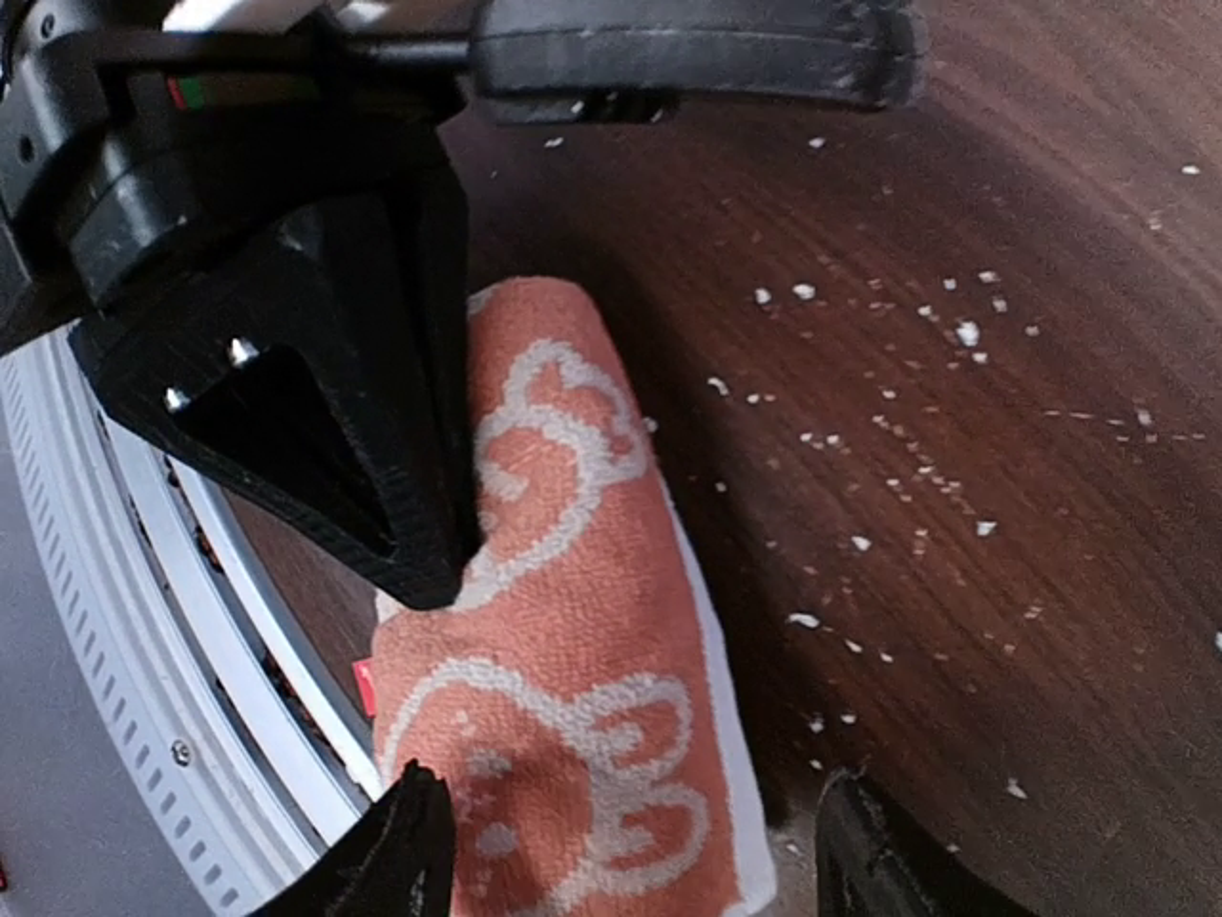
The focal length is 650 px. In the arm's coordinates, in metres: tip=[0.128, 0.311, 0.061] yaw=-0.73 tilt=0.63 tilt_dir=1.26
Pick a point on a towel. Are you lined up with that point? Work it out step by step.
Towel: pixel (566, 696)
Going straight down, the gripper lands at: (636, 794)
Offset right in the image ≈ -0.012 m
Offset up in the image ≈ 0.016 m
Image right, in the arm's axes = (cos(yaw), sin(yaw)) = (cos(-0.73), sin(-0.73)) = (0.745, -0.667)
Image up, in the arm's axes = (-sin(yaw), cos(yaw)) = (0.667, 0.745)
Move = offset right · image right + offset up · image up = -0.012 · (0.745, -0.667) + 0.016 · (0.667, 0.745) = (0.002, 0.020) m
Goal = tip + move = (0.128, 0.311) + (0.002, 0.020) = (0.130, 0.331) m
Distance to move = √(0.002² + 0.020²) = 0.02010 m
Lined up (within 0.02 m)? 0.02010 ≥ 0.02, so no
